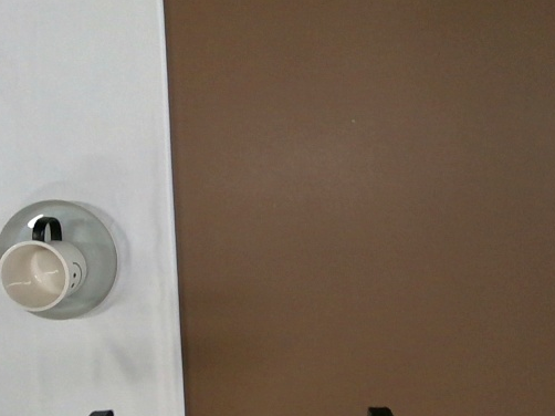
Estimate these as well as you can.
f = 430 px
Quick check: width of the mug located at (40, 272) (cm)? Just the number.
11.5
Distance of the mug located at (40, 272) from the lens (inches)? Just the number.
26.0
